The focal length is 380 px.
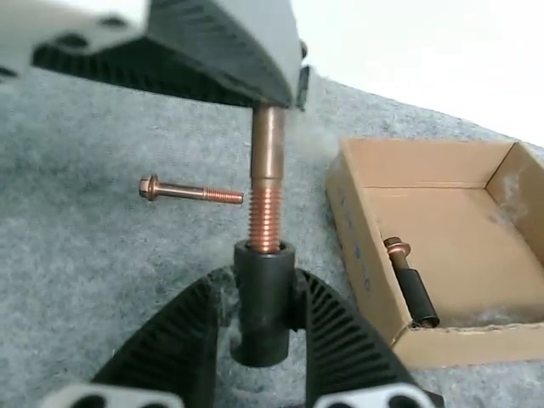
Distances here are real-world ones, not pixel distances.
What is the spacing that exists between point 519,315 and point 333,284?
0.120 m

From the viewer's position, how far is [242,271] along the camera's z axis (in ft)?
0.360

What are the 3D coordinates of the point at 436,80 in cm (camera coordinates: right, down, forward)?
(16.9, -13.6, 42.2)

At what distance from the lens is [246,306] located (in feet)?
0.363

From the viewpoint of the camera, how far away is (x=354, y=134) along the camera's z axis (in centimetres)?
38.7

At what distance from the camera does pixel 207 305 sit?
10.4cm

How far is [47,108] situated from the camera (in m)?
0.357

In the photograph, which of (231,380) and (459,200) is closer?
(231,380)

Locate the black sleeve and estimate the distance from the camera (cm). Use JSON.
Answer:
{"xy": [264, 259], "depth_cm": 10.7}

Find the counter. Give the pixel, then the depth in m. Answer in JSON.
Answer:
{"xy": [103, 280], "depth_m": 0.231}

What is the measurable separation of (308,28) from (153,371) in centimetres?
44.9

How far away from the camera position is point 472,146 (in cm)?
30.6

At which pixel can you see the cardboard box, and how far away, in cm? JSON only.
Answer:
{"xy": [360, 242], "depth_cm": 23.2}

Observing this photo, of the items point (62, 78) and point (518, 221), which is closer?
point (518, 221)

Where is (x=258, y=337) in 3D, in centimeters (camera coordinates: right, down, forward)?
(-0.7, 3.9, 11.2)

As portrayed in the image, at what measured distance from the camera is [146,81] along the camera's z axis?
10.6 cm

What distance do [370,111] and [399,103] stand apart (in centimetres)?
4.6

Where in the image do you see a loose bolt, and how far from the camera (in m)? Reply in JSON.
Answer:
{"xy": [190, 191], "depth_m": 0.285}

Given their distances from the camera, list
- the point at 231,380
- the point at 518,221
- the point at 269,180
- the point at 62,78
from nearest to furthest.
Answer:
the point at 269,180 < the point at 231,380 < the point at 518,221 < the point at 62,78

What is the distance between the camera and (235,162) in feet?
1.085

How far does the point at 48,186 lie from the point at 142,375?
0.253 metres
